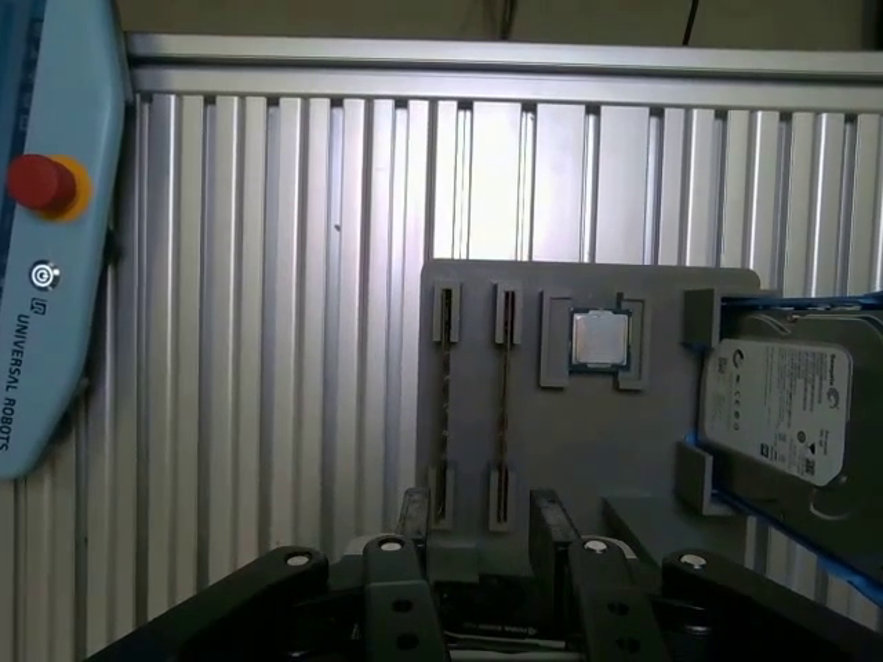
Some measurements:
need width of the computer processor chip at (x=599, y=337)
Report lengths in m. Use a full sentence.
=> To fit around the computer processor chip at (x=599, y=337), the fingers should spread 0.033 metres.
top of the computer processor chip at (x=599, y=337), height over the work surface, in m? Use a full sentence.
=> The top of the computer processor chip at (x=599, y=337) is 0.020 metres above the work surface.
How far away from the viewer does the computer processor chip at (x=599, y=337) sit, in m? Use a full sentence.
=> The z-distance from the camera to the computer processor chip at (x=599, y=337) is 0.320 metres.
